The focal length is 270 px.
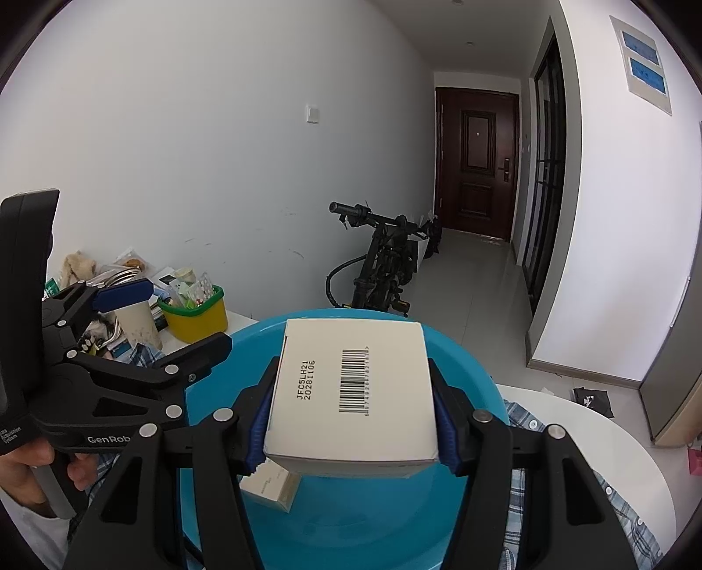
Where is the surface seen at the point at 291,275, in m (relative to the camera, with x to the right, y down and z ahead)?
(-0.272, -0.086, 1.261)

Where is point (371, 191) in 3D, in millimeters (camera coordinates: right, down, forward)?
(159, -727, 1820)

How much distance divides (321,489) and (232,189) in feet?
3.015

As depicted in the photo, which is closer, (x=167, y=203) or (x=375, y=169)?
(x=167, y=203)

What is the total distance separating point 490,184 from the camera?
319.5cm

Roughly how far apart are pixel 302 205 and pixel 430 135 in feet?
8.924

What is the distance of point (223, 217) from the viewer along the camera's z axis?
83.8cm

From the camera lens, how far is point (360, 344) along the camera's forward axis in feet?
0.336

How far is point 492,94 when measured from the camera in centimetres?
254.2

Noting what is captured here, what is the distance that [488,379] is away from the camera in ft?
0.807

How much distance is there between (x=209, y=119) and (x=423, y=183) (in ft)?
9.254

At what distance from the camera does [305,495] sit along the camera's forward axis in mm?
228

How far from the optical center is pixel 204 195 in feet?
2.435

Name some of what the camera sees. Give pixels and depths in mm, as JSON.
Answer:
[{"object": "large white barcode box", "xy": [351, 385], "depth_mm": 90}]

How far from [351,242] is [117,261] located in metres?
1.386

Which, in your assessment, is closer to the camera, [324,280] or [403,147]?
[324,280]

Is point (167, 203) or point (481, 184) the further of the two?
point (481, 184)

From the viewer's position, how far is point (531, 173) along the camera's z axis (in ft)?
7.237
